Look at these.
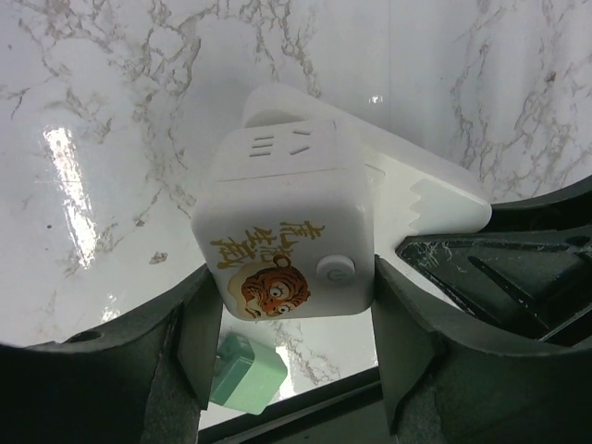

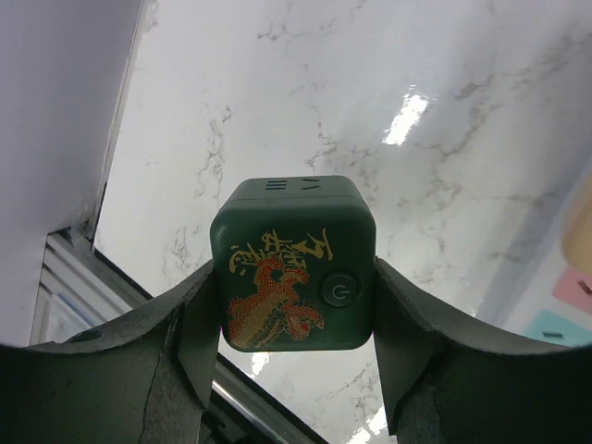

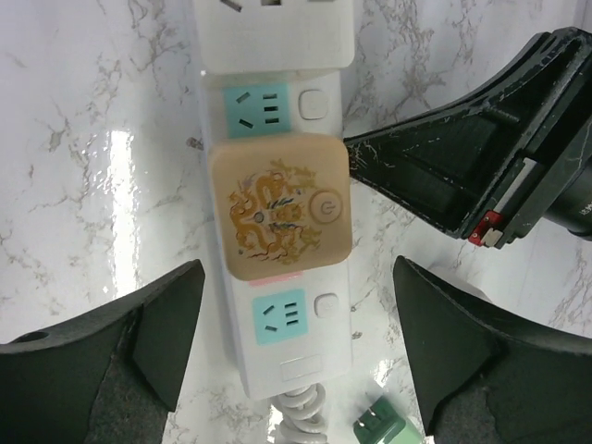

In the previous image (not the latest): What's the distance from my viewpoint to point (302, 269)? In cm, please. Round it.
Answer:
12 centimetres
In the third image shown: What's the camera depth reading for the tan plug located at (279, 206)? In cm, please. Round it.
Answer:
14 centimetres
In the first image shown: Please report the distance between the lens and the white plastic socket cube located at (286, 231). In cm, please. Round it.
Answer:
11 centimetres
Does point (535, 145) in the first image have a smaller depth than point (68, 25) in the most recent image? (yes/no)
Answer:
no
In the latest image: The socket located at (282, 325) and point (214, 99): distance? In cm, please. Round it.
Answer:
14 centimetres
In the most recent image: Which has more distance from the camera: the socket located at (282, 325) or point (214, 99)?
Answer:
the socket located at (282, 325)
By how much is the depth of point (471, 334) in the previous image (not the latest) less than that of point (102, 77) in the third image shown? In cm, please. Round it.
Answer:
12 centimetres
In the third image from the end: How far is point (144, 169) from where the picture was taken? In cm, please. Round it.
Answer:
20 centimetres
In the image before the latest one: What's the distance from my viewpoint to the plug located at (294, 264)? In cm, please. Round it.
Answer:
12 centimetres
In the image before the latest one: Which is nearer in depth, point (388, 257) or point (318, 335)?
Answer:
point (318, 335)
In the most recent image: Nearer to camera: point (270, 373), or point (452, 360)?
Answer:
point (452, 360)
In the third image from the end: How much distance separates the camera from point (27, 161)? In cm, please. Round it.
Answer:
18 centimetres
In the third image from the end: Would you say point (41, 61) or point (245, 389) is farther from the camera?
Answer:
point (245, 389)
